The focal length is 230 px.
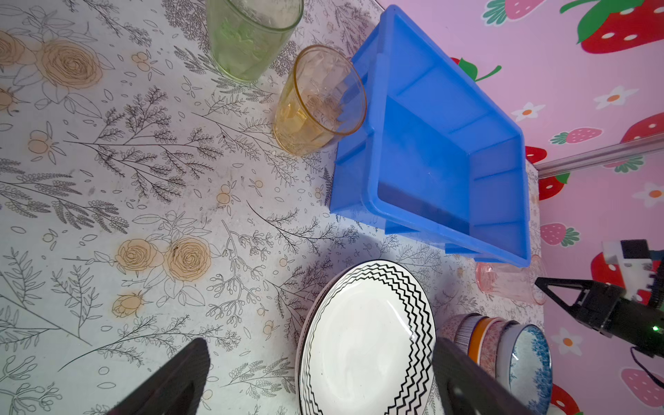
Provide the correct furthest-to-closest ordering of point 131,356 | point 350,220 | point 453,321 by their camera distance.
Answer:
point 453,321, point 350,220, point 131,356

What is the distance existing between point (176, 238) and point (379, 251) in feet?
0.86

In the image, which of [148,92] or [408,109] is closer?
[148,92]

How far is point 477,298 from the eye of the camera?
0.47 m

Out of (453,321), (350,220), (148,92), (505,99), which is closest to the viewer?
(148,92)

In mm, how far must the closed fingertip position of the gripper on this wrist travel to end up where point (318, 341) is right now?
186

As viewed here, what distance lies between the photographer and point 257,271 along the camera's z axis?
258 millimetres

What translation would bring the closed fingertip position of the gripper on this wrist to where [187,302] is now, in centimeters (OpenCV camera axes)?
(-12.8, 2.5, 12.8)

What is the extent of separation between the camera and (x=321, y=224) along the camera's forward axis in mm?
307

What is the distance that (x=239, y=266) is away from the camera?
24.9 centimetres

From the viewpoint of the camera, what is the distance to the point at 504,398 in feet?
0.21

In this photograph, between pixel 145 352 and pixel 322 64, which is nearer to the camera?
pixel 145 352

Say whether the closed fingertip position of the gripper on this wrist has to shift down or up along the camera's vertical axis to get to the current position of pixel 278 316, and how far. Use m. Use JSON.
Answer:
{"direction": "down", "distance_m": 0.054}

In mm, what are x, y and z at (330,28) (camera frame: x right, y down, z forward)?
(11, -272, 357)

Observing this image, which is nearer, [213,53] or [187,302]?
[187,302]

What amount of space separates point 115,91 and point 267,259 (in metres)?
0.20

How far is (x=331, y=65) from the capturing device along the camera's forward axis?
0.24 m

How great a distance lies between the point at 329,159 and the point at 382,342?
0.805 ft

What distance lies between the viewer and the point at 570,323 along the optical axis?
62.8 cm

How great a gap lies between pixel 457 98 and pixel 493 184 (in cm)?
18.7

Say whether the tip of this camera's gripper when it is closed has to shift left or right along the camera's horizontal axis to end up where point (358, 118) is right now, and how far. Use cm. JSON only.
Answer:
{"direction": "right", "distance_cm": 3.9}

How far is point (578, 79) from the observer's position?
0.50 meters

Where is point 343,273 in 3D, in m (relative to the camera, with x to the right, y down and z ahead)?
(0.022, 0.057, 0.253)

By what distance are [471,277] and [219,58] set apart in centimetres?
54.3

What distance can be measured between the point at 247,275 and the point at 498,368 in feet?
1.04

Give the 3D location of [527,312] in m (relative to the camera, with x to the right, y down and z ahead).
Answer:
(0.519, 0.223, 0.586)

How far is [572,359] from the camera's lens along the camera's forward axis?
1.992 feet
